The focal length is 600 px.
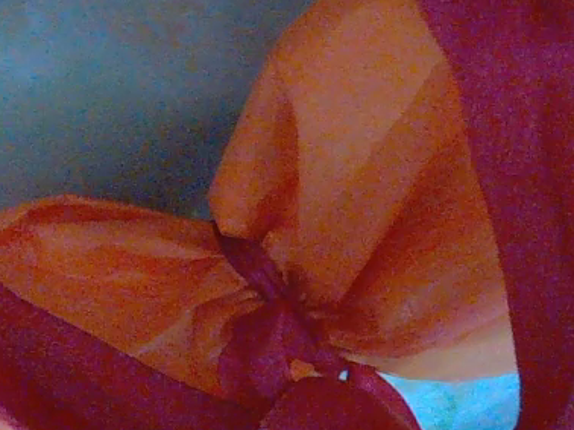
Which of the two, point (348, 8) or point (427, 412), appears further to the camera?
point (427, 412)

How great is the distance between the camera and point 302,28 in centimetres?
8.1

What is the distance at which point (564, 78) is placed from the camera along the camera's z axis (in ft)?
0.22

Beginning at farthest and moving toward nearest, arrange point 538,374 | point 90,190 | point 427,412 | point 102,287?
point 427,412 → point 90,190 → point 102,287 → point 538,374

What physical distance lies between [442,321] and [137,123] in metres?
0.07

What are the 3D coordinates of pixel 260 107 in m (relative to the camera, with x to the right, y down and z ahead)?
(-0.004, -0.015, 0.087)

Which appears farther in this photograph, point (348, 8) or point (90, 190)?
point (90, 190)

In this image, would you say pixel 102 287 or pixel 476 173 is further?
pixel 102 287

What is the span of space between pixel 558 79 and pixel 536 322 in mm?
29

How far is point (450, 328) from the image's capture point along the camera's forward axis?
0.09 metres

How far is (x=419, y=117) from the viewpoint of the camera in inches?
3.01

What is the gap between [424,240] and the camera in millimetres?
84

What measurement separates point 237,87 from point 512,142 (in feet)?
0.20

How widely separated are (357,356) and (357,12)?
1.99 inches

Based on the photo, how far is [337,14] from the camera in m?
0.08

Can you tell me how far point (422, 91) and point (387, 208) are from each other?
0.65 inches

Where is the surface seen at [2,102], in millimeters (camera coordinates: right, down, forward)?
(-47, -18, 101)

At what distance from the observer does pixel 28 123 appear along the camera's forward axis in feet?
0.35

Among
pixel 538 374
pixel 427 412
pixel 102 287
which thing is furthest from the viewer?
pixel 427 412

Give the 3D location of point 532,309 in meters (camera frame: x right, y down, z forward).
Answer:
(0.030, 0.012, 0.072)

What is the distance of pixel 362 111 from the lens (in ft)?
0.26

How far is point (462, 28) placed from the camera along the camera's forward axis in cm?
7.0

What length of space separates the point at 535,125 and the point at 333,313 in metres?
0.04
